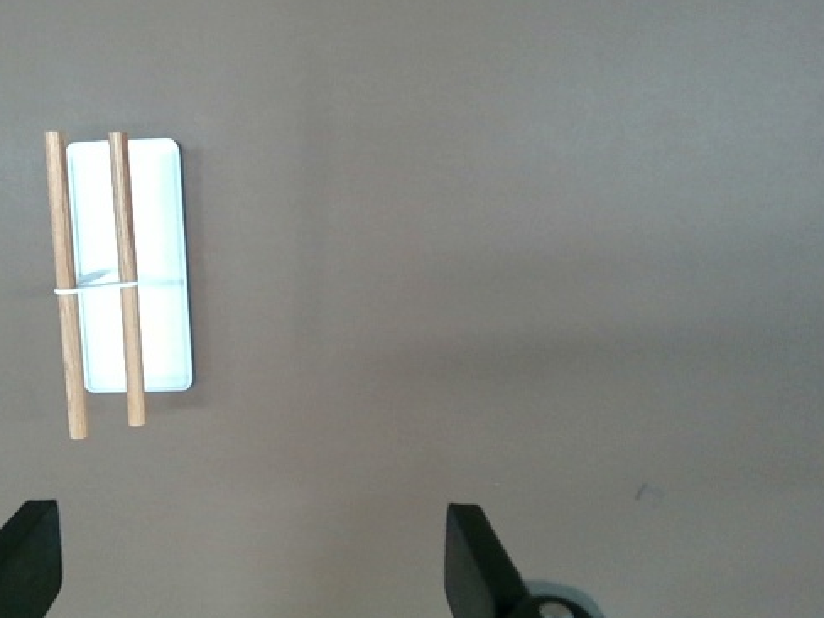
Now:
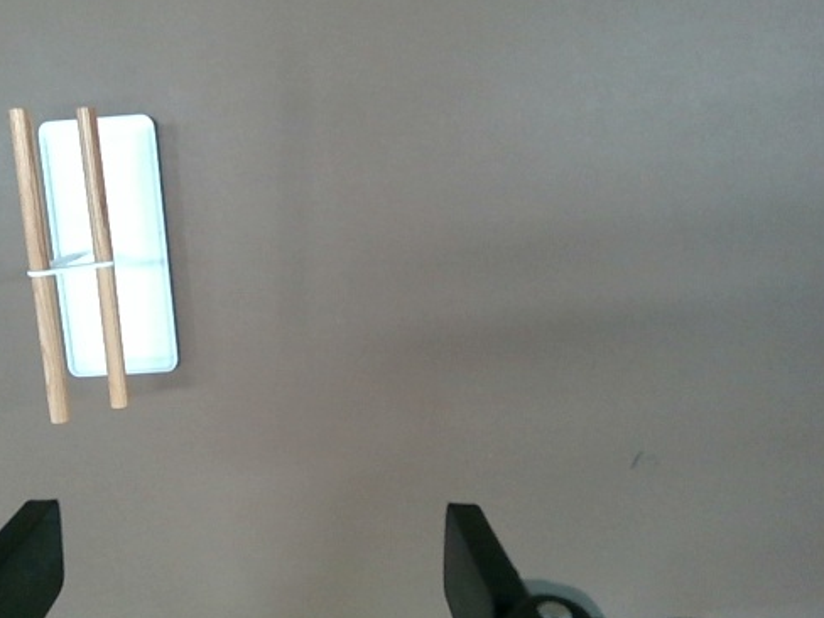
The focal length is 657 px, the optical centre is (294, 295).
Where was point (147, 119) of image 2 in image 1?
[173, 142]
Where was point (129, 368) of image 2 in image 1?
[147, 387]
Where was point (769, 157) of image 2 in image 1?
[775, 199]
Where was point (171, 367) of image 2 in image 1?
[186, 386]
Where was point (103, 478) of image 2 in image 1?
[115, 493]
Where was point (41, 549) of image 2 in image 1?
on the gripper
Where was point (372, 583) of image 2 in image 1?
[377, 605]
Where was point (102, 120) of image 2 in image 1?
[131, 143]
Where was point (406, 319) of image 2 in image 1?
[418, 346]
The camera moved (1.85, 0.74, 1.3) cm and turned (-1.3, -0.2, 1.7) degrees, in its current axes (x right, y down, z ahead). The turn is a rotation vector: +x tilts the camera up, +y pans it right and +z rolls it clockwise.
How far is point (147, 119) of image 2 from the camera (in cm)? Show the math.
Same point in image 1: (173, 142)
Lens distortion: small
Without the rotation = (173, 142) rotated by (1.3, 0.2, -1.7) degrees = (170, 130)
Shift in x = 170 - 147 = 23 px
Pixels from centre = 170 - 294 = -124 px
Depth = (focal length · move right - pixels from centre · move ahead) / shift = (657 · 1.85 - (-124) · 1.3) / 23 = (1215.45 - (-161.2)) / 23 = 1376.65 / 23 = 59.9 cm
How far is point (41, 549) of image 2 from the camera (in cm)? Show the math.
Same point in image 1: it moves with the camera, so can't triangulate
Depth ≈ 14.1 cm
